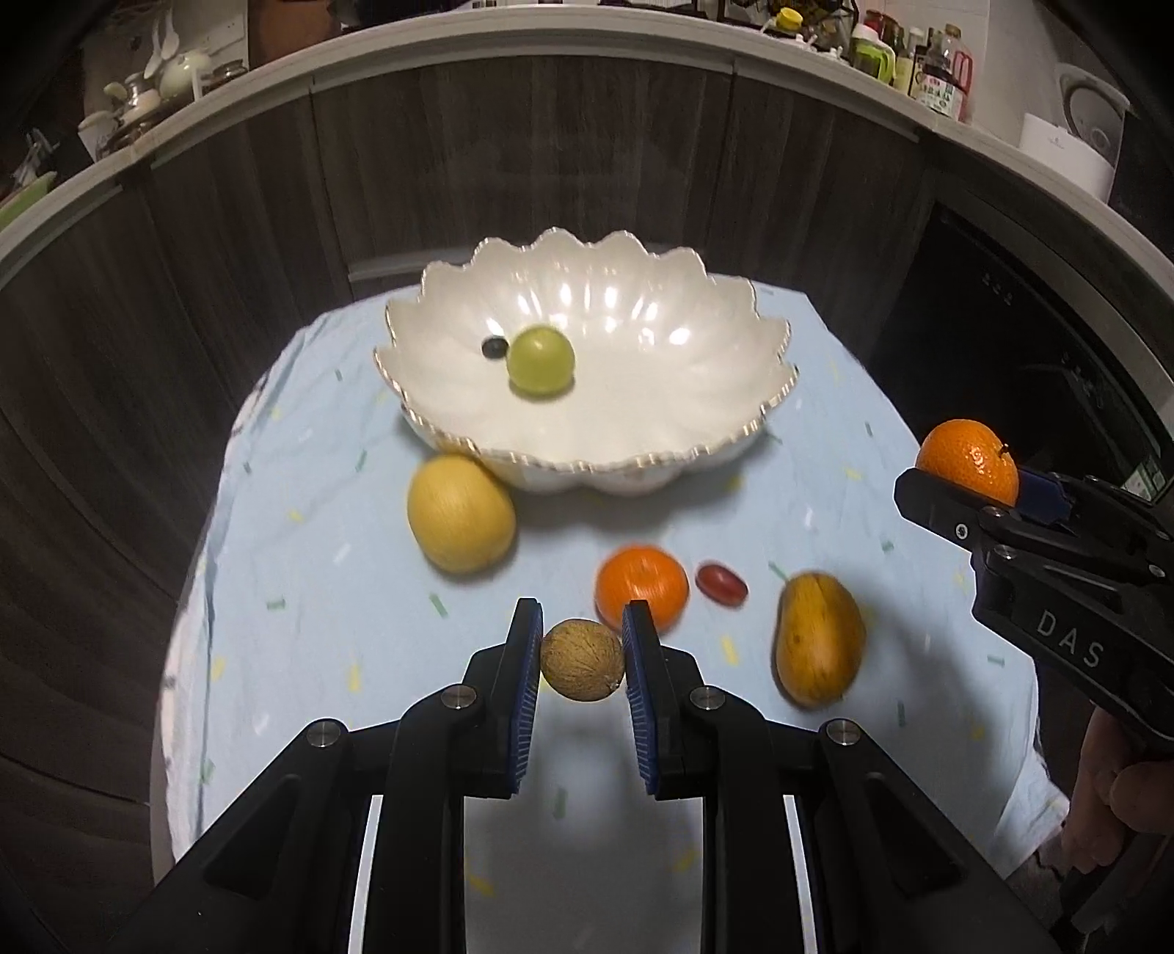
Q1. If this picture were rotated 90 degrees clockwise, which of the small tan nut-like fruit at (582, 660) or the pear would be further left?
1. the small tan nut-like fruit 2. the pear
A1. 1.

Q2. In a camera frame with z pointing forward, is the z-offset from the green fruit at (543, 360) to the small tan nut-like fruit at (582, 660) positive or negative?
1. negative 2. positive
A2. 1.

